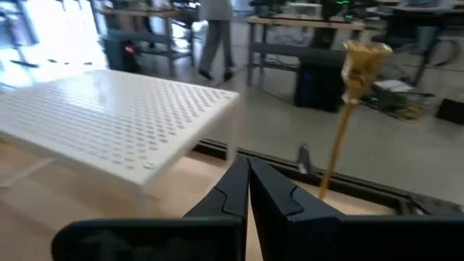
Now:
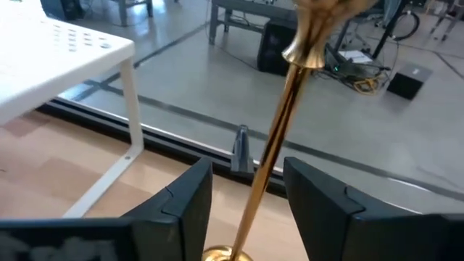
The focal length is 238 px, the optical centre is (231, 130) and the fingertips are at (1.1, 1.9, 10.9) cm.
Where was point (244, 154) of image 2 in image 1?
[309, 162]
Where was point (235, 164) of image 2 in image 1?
[302, 170]
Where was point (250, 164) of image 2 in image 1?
[314, 169]
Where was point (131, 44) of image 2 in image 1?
[238, 94]
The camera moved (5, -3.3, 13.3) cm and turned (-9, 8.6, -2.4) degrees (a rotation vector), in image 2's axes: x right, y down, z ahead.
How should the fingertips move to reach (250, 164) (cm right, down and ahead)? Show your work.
In image 1: (314, 169)
Lens distortion: small
Corrected for the turn = (314, 169) rotated by (9, -8.6, 2.4) degrees = (274, 133)
Disparity in y = 133 - 164 = -31 px
Pixels from centre = 133 - 130 = 3 px
Depth = (focal length × move down - pixels from centre × move ahead) / disparity = (238 × (-3.3) - 3 × 13.3) / (-31) = (-785.4 - 39.9) / (-31) = -825.3 / (-31) = 26.6 cm
Right of the camera = (x - centre x) × depth / focal length = (250 - 231) × 26.6 / 238 = 2.1 cm
Down from the camera = (y - centre y) × depth / focal length = (164 - 130) × 26.6 / 238 = 3.8 cm
Offset = (right, down, depth) - fingertips = (2.1, 3.8, 26.6) - (1.1, 1.9, 10.9) = (1.0, 1.9, 15.7) cm
Between the fingers? no
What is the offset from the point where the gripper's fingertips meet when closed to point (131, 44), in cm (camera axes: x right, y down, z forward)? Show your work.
In image 1: (238, 94)
Lens distortion: small
Corrected for the turn = (238, 94) rotated by (9, -8.6, 2.4) degrees = (204, 54)
Disparity in x = 204 - 131 = 73 px
Pixels from centre = 204 - 231 = -27 px
Depth = (focal length × move right - pixels from centre × move ahead) / disparity = (238 × 5 - (-27) × 13.3) / 73 = (1190 - (-359.1)) / 73 = 1549.1 / 73 = 21.2 cm
Right of the camera ≈ -9.0 cm
Down from the camera ≈ -7.8 cm
Offset = (right, down, depth) - fingertips = (-9.0, -7.8, 21.2) - (1.1, 1.9, 10.9) = (-10.1, -9.7, 10.3) cm
Between the fingers? no
